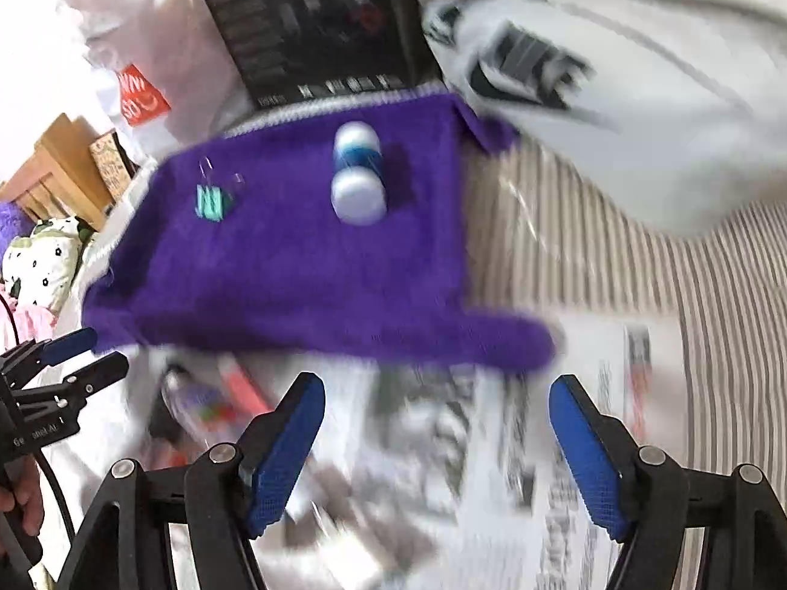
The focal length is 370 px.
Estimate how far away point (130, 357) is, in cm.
23.9
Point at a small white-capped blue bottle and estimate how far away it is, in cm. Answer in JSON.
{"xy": [359, 172], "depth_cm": 24.0}
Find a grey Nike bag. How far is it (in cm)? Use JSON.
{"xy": [640, 51], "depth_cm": 15.2}
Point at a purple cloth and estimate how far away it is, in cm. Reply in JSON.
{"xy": [296, 276], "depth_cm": 24.6}
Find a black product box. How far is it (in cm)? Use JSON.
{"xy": [321, 3], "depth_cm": 27.3}
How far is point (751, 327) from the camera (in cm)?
17.8
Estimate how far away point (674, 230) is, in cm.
21.3
